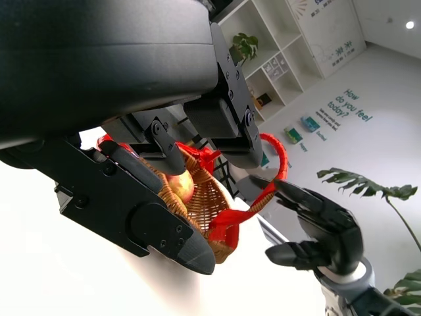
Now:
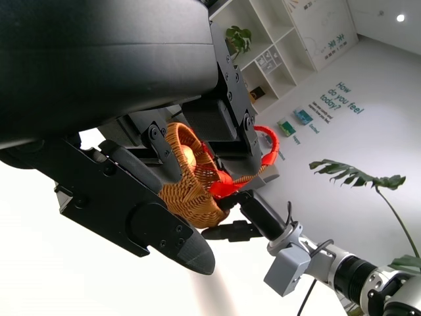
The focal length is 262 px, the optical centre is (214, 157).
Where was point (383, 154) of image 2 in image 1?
[393, 163]
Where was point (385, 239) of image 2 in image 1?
[395, 250]
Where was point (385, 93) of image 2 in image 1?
[394, 101]
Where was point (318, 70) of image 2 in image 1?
[325, 76]
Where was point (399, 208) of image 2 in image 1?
[410, 219]
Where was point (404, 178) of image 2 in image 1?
[415, 188]
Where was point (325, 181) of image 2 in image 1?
[333, 190]
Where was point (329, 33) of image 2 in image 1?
[336, 40]
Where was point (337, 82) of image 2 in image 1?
[344, 89]
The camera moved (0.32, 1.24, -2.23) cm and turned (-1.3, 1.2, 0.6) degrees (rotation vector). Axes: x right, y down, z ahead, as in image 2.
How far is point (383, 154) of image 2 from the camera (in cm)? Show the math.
Match in image 1: (393, 163)
Lens distortion: small
Corrected for the turn = (393, 163) rotated by (1.3, -1.2, -0.6) degrees = (385, 155)
Shift in x = 385 - 383 = 2 px, too small to triangulate
Estimated depth ≈ 267.9 cm
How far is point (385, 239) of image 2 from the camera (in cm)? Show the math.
Match in image 1: (395, 250)
Lens distortion: small
Corrected for the turn = (395, 250) rotated by (1.3, -1.2, -0.6) degrees = (387, 240)
Shift in x = 387 - 385 = 2 px, too small to triangulate
Estimated depth ≈ 230.4 cm
